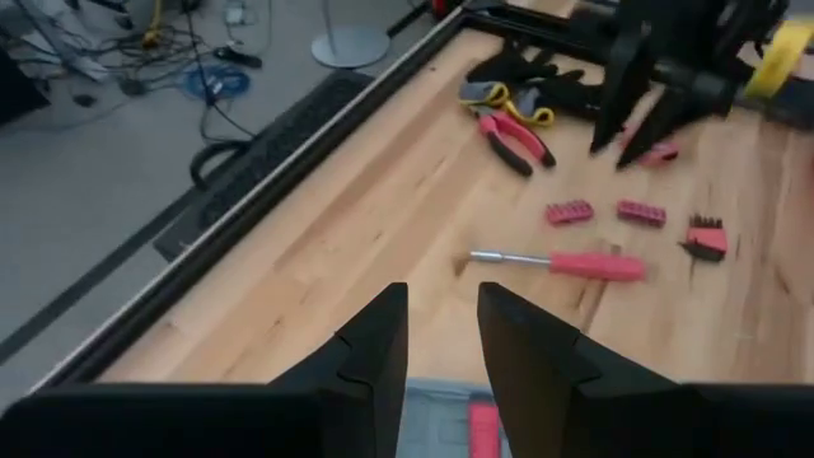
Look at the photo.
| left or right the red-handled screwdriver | right |
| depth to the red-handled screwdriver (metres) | 0.41 |
